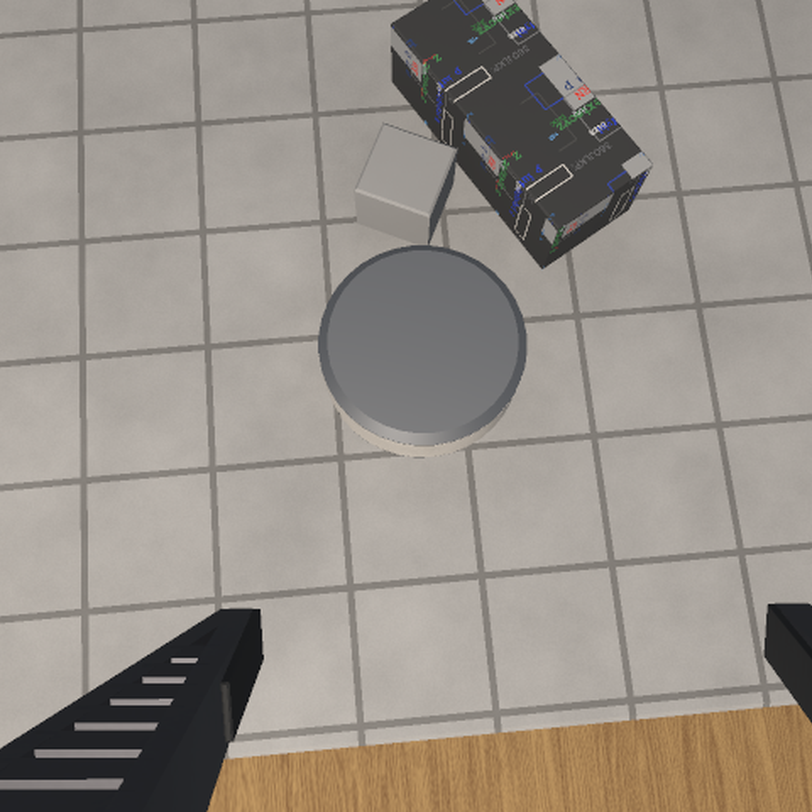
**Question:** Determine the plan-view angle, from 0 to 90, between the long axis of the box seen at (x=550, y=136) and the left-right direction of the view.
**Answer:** Around 54 degrees.

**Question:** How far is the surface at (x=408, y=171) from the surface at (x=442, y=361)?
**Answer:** Around 84 mm.

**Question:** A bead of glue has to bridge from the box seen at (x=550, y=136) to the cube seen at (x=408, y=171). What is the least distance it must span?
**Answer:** Around 7 mm.

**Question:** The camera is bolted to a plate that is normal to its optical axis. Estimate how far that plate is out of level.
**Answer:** Around 13 degrees.

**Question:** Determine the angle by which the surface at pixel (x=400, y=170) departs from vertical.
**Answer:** Around 90 degrees.

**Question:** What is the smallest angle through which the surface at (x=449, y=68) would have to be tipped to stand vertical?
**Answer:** Around 90 degrees.

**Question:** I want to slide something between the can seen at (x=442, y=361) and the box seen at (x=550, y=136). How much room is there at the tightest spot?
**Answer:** Around 27 mm.

